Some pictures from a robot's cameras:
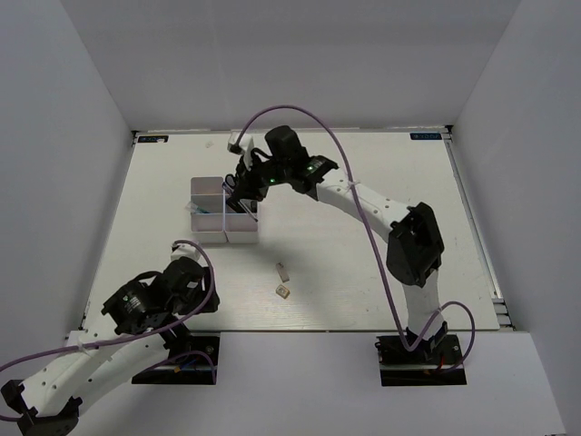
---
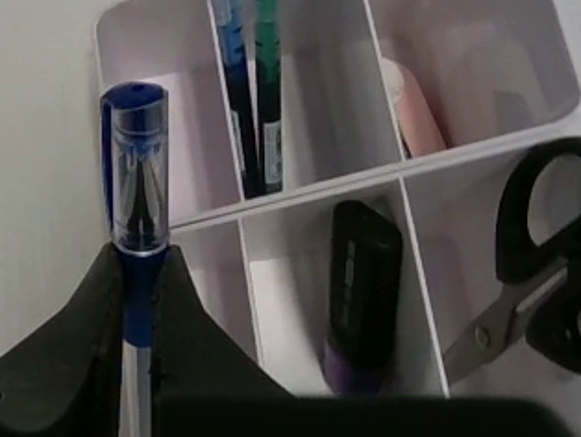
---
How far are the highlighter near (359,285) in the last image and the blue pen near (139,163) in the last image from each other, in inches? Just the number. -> 5.4
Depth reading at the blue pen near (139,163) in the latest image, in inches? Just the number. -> 4.9
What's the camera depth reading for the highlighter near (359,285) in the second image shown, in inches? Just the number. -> 9.8
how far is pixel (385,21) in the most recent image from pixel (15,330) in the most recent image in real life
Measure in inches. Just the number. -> 8.7
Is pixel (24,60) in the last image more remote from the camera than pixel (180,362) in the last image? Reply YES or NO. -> YES
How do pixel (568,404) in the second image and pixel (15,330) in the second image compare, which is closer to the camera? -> pixel (568,404) in the second image
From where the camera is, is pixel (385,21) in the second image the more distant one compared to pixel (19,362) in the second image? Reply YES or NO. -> YES
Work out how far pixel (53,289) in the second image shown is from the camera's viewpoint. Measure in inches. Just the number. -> 12.8
